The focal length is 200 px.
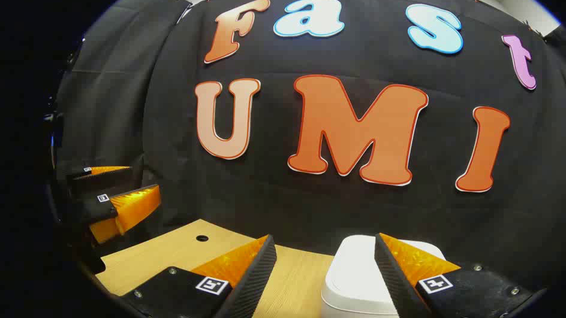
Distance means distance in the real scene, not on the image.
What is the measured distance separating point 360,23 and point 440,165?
508 mm

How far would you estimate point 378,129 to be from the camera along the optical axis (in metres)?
0.426

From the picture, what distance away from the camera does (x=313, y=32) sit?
1.409 feet

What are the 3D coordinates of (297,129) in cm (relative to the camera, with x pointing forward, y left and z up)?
(51.2, -3.8, 9.0)

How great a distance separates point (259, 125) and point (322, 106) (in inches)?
7.73

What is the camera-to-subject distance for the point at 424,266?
0.071 metres

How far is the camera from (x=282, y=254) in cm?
64.3

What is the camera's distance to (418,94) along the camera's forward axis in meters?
0.363

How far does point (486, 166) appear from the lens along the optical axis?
12.36 inches

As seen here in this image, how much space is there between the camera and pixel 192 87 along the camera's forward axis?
703 millimetres

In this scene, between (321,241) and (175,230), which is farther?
(175,230)

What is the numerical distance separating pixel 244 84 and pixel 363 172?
452mm

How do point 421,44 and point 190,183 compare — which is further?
point 190,183

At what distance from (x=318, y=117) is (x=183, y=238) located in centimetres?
74.5

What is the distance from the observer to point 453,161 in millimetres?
367

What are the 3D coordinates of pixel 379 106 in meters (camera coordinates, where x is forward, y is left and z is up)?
(0.411, -0.230, 0.149)

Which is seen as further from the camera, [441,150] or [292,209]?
[292,209]

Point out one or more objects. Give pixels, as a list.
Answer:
- bin [354,282]
